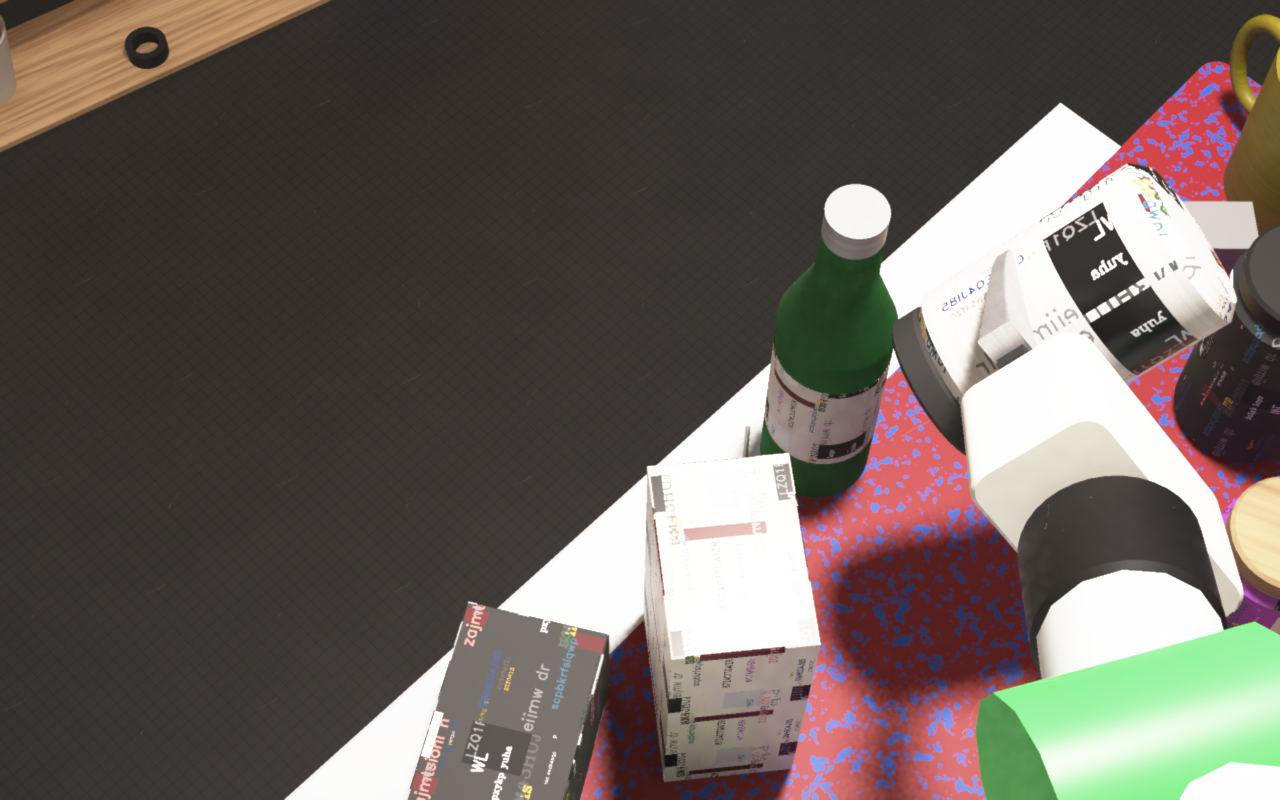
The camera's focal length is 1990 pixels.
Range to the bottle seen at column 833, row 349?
96.2 cm
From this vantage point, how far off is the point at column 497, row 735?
94.5 cm
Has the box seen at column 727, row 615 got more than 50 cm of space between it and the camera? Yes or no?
Yes
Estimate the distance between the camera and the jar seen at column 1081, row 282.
83.3 cm
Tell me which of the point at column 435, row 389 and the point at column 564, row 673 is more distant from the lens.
The point at column 435, row 389
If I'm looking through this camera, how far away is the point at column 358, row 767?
101.5 cm
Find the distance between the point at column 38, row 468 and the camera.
212.0 cm
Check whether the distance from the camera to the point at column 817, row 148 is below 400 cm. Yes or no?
Yes
